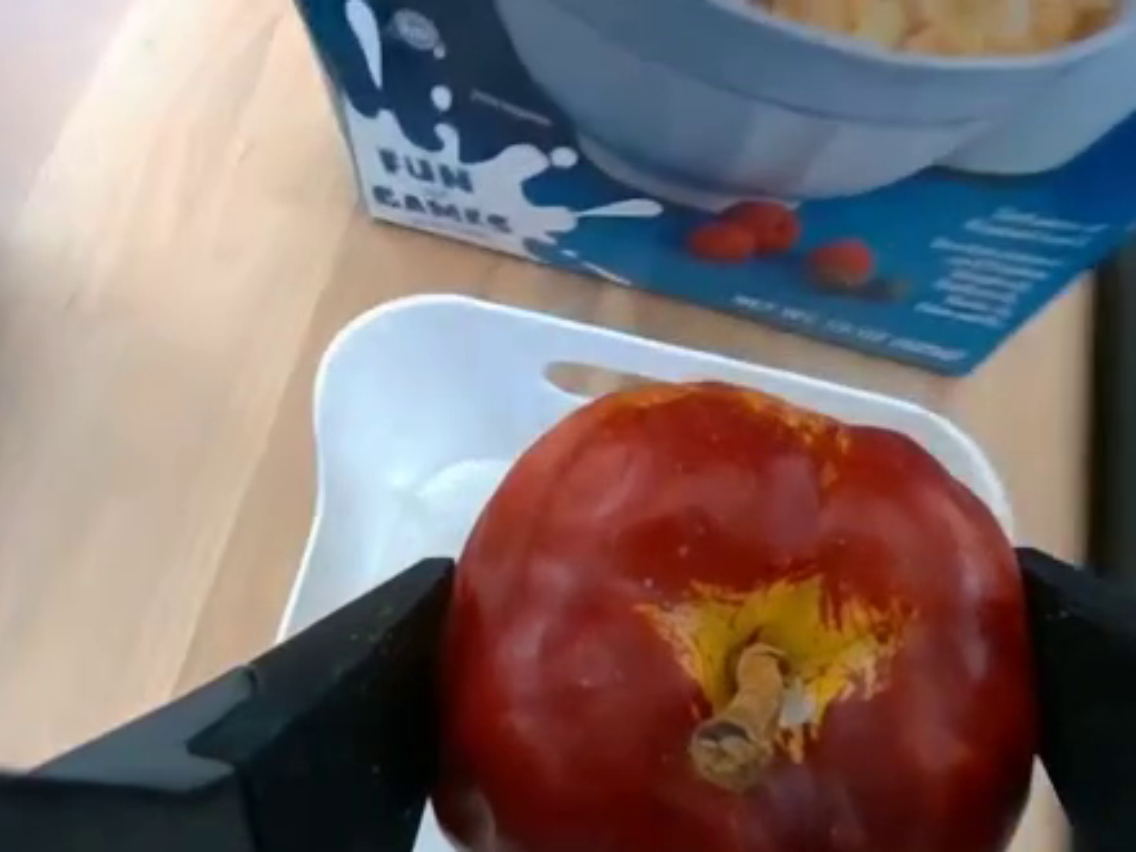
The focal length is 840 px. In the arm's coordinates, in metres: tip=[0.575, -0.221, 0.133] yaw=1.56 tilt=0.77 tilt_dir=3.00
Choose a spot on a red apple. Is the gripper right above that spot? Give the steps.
Red apple: pixel (737, 695)
Where the gripper would land: (718, 602)
Error right in the picture ~ -0.005 m (as if seen from straight overhead; perspective puts the point's pixel right of the landing spot)
Error up in the picture ~ -0.015 m
Picture right, in the arm's axes = (cos(yaw), sin(yaw)) = (cos(1.56), sin(1.56)) = (0.011, 1.000)
Picture up, in the arm's axes = (-sin(yaw), cos(yaw)) = (-1.000, 0.011)
Move = error right * picture right + error up * picture up = -0.005 * (0.011, 1.000) + (-0.015) * (-1.000, 0.011) = (0.015, -0.005) m
Target = tip + move = (0.575, -0.221) + (0.015, -0.005) = (0.590, -0.226) m
Length of the move = sqrt(0.015**2 + (-0.005)**2) = 0.016 m
Lined up (within 0.02 m)? 0.016 < 0.02, so yes
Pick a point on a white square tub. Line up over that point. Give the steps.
White square tub: pixel (406, 411)
Where the gripper would land: (718, 602)
Error right in the picture ~ -0.055 m
Error up in the picture ~ 0.060 m
Picture right, in the arm's axes = (cos(yaw), sin(yaw)) = (cos(1.56), sin(1.56)) = (0.011, 1.000)
Picture up, in the arm's axes = (-sin(yaw), cos(yaw)) = (-1.000, 0.011)
Move = error right * picture right + error up * picture up = -0.055 * (0.011, 1.000) + 0.060 * (-1.000, 0.011) = (-0.061, -0.054) m
Target = tip + move = (0.575, -0.221) + (-0.061, -0.054) = (0.514, -0.275) m
Length of the move = sqrt((-0.061)**2 + (-0.054)**2) = 0.081 m
Lined up before the move (within 0.02 m)? 0.081 >= 0.02, so no
